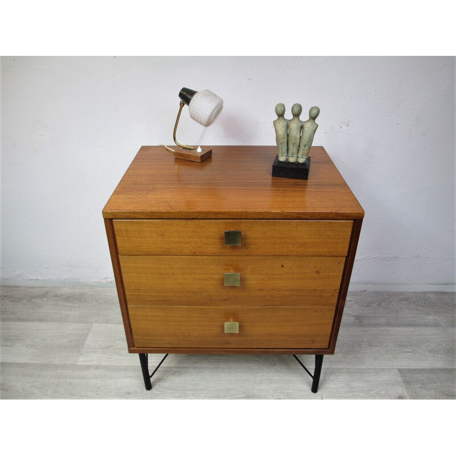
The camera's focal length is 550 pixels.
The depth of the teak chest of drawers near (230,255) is 1.6 meters.
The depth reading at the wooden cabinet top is 1.6 meters.
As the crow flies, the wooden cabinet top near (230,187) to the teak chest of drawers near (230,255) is 0.2 meters.
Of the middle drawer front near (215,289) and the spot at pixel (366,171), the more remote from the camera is the spot at pixel (366,171).
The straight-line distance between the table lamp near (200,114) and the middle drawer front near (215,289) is 0.5 meters.
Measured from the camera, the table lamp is 1.7 meters away.
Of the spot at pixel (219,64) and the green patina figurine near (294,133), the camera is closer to the green patina figurine near (294,133).
